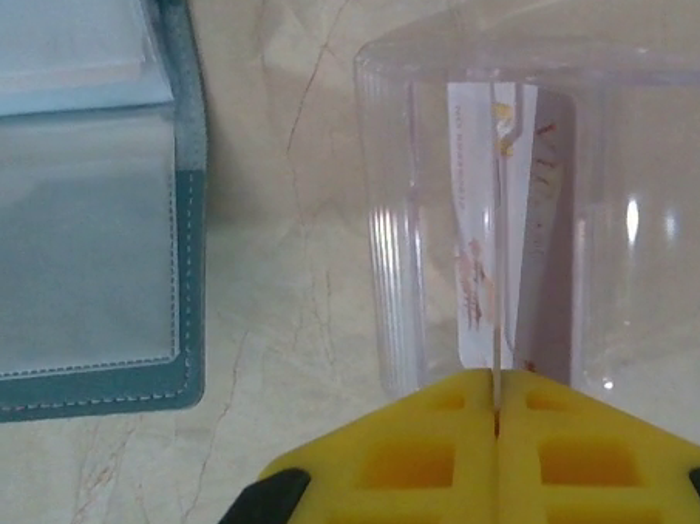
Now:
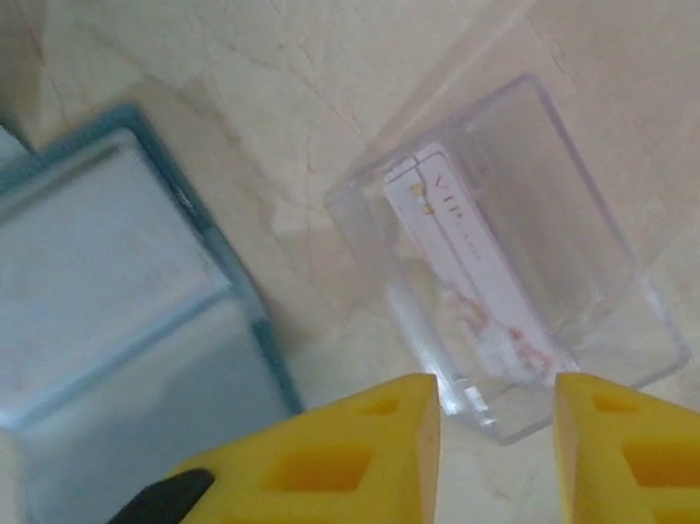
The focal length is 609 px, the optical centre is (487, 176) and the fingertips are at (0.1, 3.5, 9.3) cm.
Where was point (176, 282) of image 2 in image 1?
[94, 59]
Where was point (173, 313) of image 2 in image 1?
[74, 99]
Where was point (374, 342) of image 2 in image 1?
[330, 257]
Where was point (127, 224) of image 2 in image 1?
out of view
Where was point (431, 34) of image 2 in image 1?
out of view
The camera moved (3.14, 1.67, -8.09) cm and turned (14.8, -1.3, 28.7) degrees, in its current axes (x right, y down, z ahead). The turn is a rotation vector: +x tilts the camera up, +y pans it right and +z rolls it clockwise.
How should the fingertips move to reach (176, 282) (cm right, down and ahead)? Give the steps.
Same point in image 1: (94, 59)
Lens distortion: small
Corrected for the turn = (94, 59) rotated by (-14.8, 1.3, -28.7) degrees = (134, 413)
Parallax in y = 413 - 282 = 131 px
Pixels from centre = 413 - 176 = 237 px
Depth = (focal length × move down - pixels from centre × move ahead) / parallax = (609 × 1.67 - 237 × (-8.09)) / 131 = (1017.03 - (-1917.33)) / 131 = 2934.36 / 131 = 22.4 cm
Right of the camera = (x - centre x) × depth / focal length = (176 - 487) × 22.4 / 609 = -11.4 cm
Down from the camera = (y - centre y) × depth / focal length = (282 - 176) × 22.4 / 609 = 3.9 cm
Offset = (right, down, depth) - fingertips = (-11.4, 3.9, 22.4) - (0.1, 3.5, 9.3) = (-11.5, 0.4, 13.1) cm
Between the fingers? no
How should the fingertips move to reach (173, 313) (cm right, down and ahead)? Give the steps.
Same point in image 1: (74, 99)
Lens distortion: small
Corrected for the turn = (74, 99) rotated by (-14.8, 1.3, -28.7) degrees = (129, 462)
Parallax in y = 462 - 313 = 149 px
Pixels from centre = 462 - 176 = 286 px
Depth = (focal length × move down - pixels from centre × move ahead) / parallax = (609 × 1.67 - 286 × (-8.09)) / 149 = (1017.03 - (-2313.74)) / 149 = 3330.77 / 149 = 22.4 cm
Right of the camera = (x - centre x) × depth / focal length = (173 - 487) × 22.4 / 609 = -11.5 cm
Down from the camera = (y - centre y) × depth / focal length = (313 - 176) × 22.4 / 609 = 5.0 cm
Offset = (right, down, depth) - fingertips = (-11.5, 5.0, 22.4) - (0.1, 3.5, 9.3) = (-11.6, 1.5, 13.1) cm
Between the fingers? no
